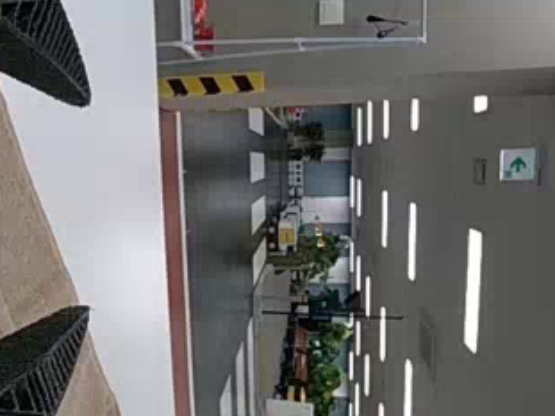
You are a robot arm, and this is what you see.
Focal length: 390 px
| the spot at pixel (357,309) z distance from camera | 8597 mm. |
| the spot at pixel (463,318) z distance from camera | 4559 mm. |
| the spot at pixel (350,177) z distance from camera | 9066 mm. |
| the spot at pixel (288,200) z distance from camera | 9356 mm. |
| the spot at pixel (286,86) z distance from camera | 2157 mm. |
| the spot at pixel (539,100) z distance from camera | 3012 mm. |
